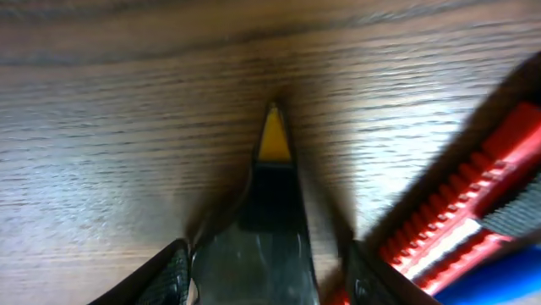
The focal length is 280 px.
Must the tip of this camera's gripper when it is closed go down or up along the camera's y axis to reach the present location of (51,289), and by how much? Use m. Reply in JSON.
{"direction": "down", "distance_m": 0.023}

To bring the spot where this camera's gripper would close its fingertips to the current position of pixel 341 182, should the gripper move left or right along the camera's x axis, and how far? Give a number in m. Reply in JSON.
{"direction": "right", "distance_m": 0.023}

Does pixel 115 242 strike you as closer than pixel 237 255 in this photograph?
No

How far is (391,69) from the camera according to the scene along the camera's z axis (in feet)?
0.222

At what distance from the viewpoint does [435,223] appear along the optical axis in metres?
0.079

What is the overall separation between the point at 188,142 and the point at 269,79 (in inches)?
1.16

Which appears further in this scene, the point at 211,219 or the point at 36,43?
the point at 211,219

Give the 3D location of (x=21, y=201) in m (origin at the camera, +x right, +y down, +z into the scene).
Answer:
(-0.083, 0.017, 0.091)

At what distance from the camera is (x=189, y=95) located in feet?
0.236

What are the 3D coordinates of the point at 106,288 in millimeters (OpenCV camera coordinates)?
(-68, 57, 114)

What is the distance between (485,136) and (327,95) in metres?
0.046

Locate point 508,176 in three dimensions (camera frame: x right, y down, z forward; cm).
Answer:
(6.1, 0.6, 6.9)

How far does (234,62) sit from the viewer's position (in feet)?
0.222

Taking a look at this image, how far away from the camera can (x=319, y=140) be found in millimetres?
77

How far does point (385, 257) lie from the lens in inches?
3.61

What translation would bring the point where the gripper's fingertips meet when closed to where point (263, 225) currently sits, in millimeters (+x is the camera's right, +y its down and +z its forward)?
(-1, -15, -20)

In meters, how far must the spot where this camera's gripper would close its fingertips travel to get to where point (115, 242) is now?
0.056

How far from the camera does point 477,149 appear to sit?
7.7 cm

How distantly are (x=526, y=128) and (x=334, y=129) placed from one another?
4.5cm

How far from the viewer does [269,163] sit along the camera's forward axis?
67mm

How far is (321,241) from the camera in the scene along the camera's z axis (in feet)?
0.317

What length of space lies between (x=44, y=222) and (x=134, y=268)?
35mm

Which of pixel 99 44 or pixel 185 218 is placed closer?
pixel 99 44

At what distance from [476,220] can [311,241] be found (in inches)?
1.94

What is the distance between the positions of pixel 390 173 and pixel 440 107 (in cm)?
2.3
